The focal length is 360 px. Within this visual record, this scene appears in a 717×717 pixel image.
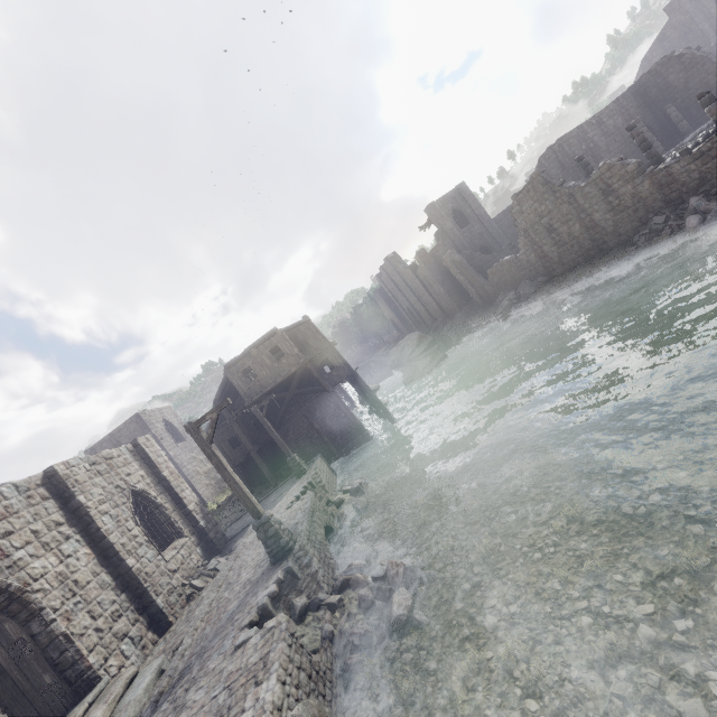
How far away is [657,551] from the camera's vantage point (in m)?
5.71

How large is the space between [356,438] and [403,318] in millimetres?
45715

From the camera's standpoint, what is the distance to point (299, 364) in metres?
24.6

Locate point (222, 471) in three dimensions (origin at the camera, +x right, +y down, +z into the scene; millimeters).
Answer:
(-4073, 3369, 10727)

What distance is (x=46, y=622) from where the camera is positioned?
9086 millimetres

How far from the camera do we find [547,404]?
12.9 meters

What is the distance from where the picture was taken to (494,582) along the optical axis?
281 inches

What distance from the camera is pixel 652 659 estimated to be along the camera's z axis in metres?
4.50

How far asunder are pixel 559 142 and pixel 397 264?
24927 millimetres

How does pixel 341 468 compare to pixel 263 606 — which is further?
pixel 341 468

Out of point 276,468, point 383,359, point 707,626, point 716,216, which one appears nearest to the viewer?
point 707,626

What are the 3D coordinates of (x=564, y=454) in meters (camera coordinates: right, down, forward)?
(5.52, 2.57, 9.63)

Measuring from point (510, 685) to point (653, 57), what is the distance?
212 feet

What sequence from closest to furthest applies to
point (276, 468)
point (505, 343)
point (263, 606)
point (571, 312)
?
point (263, 606) < point (571, 312) < point (505, 343) < point (276, 468)

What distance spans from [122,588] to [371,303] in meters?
68.9

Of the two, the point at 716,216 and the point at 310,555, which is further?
the point at 716,216

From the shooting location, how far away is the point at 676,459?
7.12m

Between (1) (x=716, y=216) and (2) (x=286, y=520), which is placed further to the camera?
(1) (x=716, y=216)

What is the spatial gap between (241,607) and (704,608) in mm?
9360

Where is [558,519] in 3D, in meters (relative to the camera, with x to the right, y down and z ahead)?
(4.26, 3.43, 7.64)

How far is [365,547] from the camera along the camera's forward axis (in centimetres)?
1157

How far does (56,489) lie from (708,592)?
16.3 meters

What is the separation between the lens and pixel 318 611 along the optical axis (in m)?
8.79
